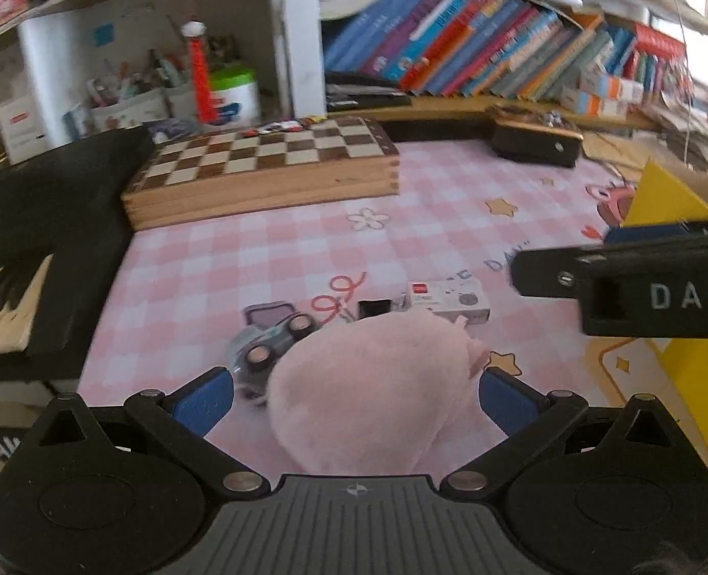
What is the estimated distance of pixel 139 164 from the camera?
39.7cm

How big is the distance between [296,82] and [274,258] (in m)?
0.25

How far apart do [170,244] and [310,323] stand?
8.27 inches

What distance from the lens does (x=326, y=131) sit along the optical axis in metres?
0.41

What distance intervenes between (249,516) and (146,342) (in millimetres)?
243

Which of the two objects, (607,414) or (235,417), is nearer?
(607,414)

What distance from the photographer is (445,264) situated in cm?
30.7

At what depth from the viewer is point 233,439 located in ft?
0.66

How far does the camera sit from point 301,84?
1.394 feet

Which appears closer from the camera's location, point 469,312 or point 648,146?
point 469,312

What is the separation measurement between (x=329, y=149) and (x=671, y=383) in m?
0.37

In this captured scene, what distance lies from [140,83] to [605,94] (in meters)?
0.80

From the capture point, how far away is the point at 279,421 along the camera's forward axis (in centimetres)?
15.6

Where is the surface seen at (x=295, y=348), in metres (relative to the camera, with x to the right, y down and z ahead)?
(-0.026, 0.027, 0.170)

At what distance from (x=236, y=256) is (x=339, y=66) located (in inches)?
13.67

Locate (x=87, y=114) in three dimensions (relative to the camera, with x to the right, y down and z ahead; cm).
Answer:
(-46.8, -30.1, 50.2)

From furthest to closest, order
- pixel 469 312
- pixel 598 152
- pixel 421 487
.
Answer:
pixel 598 152
pixel 469 312
pixel 421 487

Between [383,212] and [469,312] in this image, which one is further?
[383,212]

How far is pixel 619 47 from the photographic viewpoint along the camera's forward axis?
0.50 m

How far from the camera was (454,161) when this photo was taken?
1.483 ft

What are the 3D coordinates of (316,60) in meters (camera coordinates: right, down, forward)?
(-0.046, -0.277, 0.408)

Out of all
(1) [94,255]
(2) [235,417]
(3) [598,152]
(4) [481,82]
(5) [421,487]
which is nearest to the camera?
(5) [421,487]

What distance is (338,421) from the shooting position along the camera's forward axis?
0.14 metres
